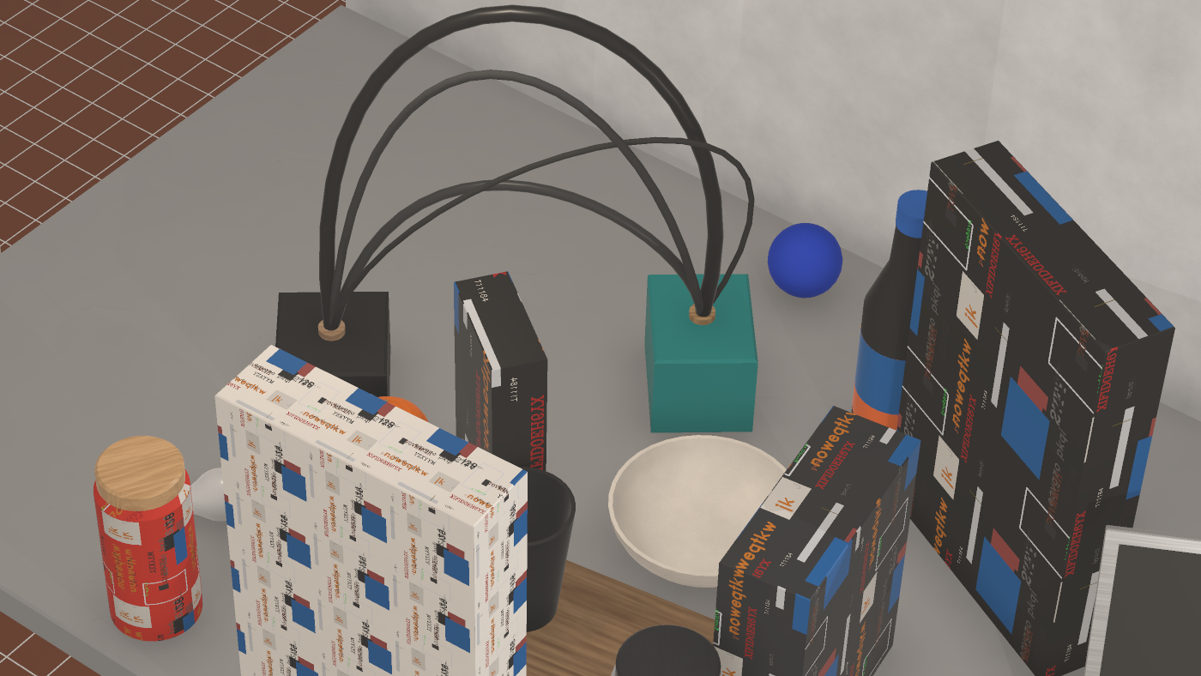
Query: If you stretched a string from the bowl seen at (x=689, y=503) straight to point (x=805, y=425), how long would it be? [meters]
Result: ~0.12 metres
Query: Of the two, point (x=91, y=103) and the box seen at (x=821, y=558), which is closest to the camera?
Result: the box seen at (x=821, y=558)
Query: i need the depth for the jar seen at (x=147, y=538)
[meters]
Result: ~1.90 metres
